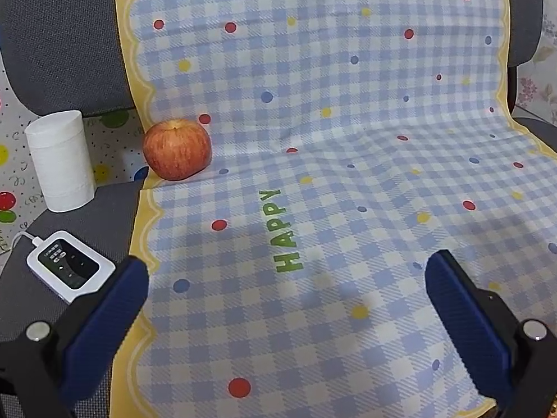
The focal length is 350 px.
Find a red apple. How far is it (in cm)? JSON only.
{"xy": [176, 145], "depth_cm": 37.6}
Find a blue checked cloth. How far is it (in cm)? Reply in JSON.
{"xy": [332, 33], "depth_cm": 41.6}
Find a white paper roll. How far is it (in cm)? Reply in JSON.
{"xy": [57, 142], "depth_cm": 32.0}
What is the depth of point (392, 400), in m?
0.185
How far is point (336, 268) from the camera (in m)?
0.277
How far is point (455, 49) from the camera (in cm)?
46.4
